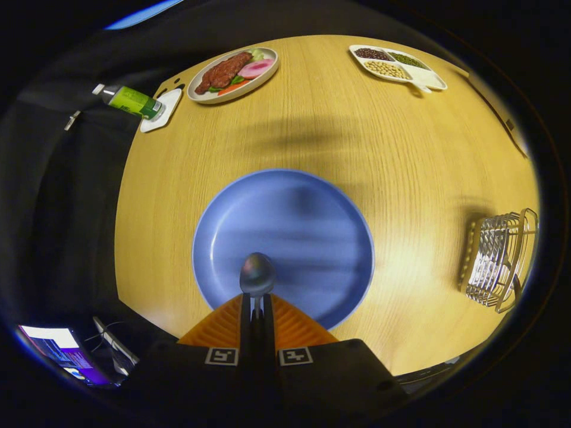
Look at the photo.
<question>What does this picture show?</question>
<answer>A gripper holds a spoon-like utensil over a blue plate on a wooden table, with food dishes, a bottle and a wire rack around it.</answer>
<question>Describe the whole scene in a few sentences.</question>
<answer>A wooden table is seen from above through a wide-angle lens, with a big blue plate in the middle and a gripper with orange fingers reaching in from the bottom. Toward the far side are a plate of what looks like meat and vegetables, a white divided tray with beans or grains in it, and a green bottle. A metal wire rack stands on the right side, and a lit screen shows in the lower left corner.</answer>
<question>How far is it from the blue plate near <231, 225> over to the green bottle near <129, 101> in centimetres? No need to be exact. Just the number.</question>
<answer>42</answer>
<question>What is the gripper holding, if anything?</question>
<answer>A spoon-like utensil</answer>
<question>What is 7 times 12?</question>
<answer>84</answer>
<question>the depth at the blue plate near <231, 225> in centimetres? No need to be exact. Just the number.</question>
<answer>24</answer>
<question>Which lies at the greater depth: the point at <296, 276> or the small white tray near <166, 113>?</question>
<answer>small white tray near <166, 113></answer>
